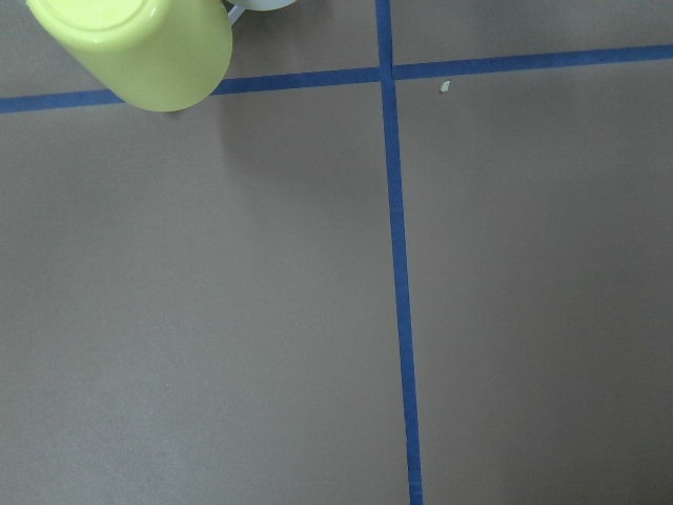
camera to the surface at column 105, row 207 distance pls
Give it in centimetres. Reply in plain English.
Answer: The surface at column 105, row 207 sits 34.5 centimetres from the camera.
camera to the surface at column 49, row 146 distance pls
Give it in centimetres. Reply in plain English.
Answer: The surface at column 49, row 146 sits 34.0 centimetres from the camera.
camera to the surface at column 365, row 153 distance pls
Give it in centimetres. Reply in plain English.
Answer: The surface at column 365, row 153 sits 34.3 centimetres from the camera.
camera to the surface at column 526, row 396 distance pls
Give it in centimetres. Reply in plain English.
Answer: The surface at column 526, row 396 sits 36.5 centimetres from the camera.
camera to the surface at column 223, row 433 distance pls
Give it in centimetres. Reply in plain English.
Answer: The surface at column 223, row 433 sits 36.6 centimetres from the camera.
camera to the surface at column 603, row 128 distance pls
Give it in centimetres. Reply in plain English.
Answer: The surface at column 603, row 128 sits 34.3 centimetres from the camera.
